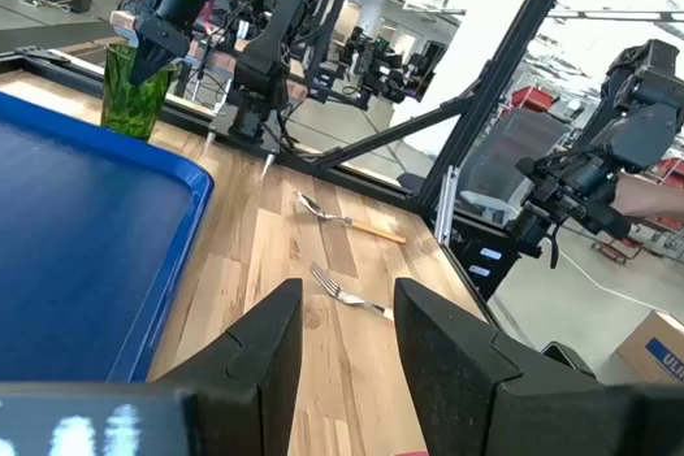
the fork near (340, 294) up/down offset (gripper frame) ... down 17.0 cm
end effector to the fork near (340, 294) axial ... 30.9 cm
